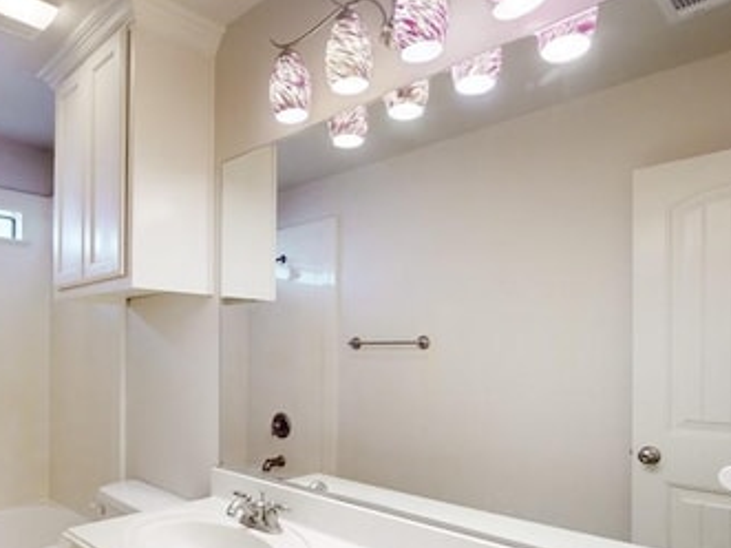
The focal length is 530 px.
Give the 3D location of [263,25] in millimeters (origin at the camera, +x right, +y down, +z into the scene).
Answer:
(-363, -804, 1840)

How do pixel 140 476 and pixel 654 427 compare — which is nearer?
pixel 654 427

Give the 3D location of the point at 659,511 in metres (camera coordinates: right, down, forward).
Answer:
(0.55, 0.48, 1.13)

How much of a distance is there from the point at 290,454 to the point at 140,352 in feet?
2.95

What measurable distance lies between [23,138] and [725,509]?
10.5 feet

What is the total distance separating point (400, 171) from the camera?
5.07 feet

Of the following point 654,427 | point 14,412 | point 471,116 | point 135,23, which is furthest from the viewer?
point 14,412

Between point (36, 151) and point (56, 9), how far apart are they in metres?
1.37

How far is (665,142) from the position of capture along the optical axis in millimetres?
1232

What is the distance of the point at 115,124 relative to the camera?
1732mm

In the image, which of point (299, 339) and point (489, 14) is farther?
point (299, 339)

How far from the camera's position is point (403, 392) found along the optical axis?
4.84 ft

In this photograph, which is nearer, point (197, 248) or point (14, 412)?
point (197, 248)

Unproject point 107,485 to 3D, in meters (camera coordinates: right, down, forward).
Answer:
(-1.17, 0.96, 2.10)

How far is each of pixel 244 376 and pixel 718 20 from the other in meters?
1.44

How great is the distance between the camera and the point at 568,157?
4.40ft

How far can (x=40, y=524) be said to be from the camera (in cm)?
242

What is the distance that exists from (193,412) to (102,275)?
0.60 m

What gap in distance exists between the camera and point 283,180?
176cm

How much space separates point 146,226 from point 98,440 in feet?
4.14

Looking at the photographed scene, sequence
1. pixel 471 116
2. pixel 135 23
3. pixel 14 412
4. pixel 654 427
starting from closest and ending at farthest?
pixel 654 427 → pixel 471 116 → pixel 135 23 → pixel 14 412

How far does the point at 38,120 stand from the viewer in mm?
2483

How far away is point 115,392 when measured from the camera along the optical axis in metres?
2.18
